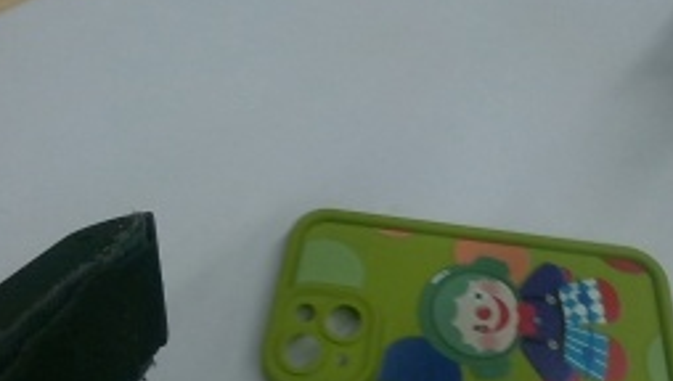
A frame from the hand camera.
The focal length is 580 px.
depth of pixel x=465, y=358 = 19.9 cm.
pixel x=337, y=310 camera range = 21.1 cm.
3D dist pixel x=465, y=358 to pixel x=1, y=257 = 18.4 cm.
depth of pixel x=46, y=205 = 25.4 cm.
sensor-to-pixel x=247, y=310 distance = 22.4 cm.
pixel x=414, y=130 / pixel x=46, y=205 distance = 16.5 cm.
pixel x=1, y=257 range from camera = 23.9 cm.
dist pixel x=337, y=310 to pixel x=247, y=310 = 3.7 cm.
